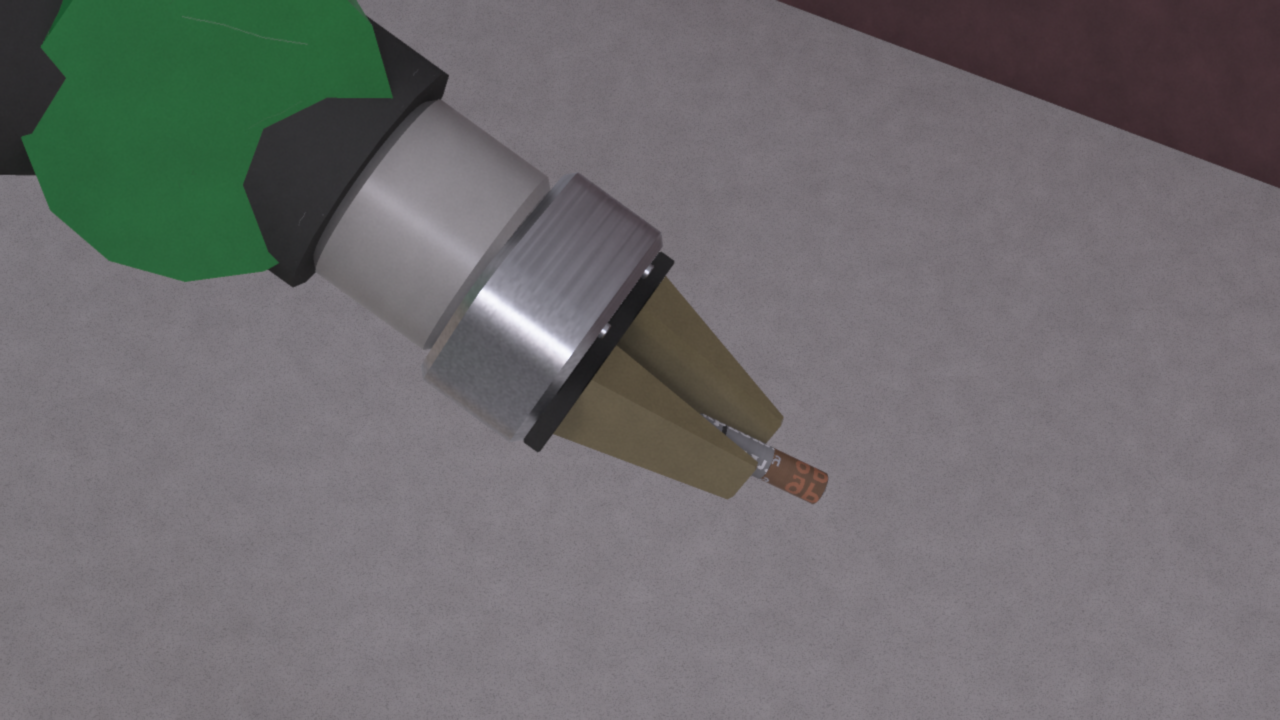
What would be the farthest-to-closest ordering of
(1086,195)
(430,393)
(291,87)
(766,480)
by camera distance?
(1086,195), (430,393), (766,480), (291,87)

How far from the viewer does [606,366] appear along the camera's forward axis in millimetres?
639

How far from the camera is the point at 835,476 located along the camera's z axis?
217.3 cm

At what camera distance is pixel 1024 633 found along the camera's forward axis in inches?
77.25

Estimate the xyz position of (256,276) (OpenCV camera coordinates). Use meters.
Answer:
(-0.434, -0.094, 2.492)

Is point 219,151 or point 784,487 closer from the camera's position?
point 219,151

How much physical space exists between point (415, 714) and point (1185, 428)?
0.895 meters

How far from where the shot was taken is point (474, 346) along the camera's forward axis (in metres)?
0.629

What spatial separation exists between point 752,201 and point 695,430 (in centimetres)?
207.0

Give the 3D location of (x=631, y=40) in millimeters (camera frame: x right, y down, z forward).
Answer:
(-12, -455, 3136)

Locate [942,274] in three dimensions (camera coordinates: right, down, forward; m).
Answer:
(0.350, -0.099, 2.549)

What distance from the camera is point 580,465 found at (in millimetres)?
2175

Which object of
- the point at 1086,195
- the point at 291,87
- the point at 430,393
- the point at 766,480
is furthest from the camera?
the point at 1086,195

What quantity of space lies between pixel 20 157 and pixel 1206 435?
1.821 metres

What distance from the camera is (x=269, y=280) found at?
8.152 ft

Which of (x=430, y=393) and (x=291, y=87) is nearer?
(x=291, y=87)

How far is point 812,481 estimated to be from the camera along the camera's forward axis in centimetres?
66.3

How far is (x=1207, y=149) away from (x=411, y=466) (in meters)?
1.227

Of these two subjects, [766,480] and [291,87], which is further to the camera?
[766,480]

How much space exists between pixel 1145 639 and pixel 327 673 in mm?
721

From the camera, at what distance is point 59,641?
6.260 feet

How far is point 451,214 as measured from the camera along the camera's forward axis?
630 mm

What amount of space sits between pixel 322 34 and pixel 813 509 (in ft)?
5.077
